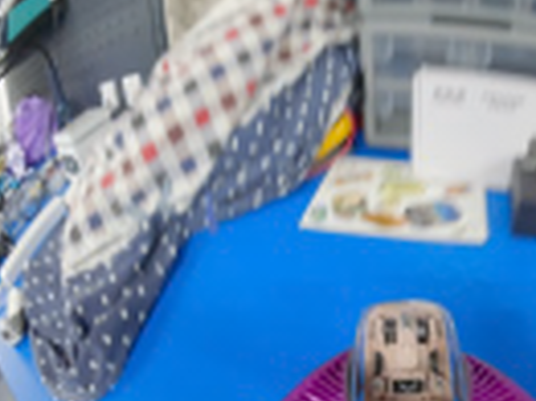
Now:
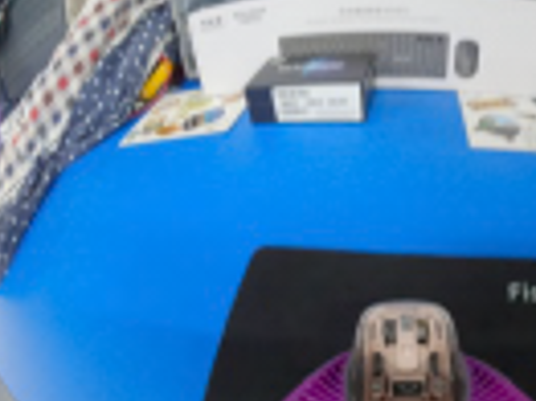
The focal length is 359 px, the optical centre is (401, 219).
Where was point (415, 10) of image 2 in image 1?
out of view
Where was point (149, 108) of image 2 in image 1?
[322, 175]
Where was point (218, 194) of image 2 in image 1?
[526, 334]
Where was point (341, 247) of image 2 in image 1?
out of view
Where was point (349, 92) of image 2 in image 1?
out of view
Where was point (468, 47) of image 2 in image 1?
out of view
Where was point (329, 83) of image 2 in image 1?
out of view
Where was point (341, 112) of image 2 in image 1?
out of view
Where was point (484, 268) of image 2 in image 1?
out of view
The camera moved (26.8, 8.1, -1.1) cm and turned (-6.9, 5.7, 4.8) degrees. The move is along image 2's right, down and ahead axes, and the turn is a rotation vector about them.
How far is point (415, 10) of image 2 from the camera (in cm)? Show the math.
Match in image 1: out of view, so can't triangulate
Depth by eye ≈ 38.4 cm
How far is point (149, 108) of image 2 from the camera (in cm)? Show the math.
Match in image 1: (322, 175)
Lens distortion: too large to triangulate
Depth by eye ≈ 47.7 cm
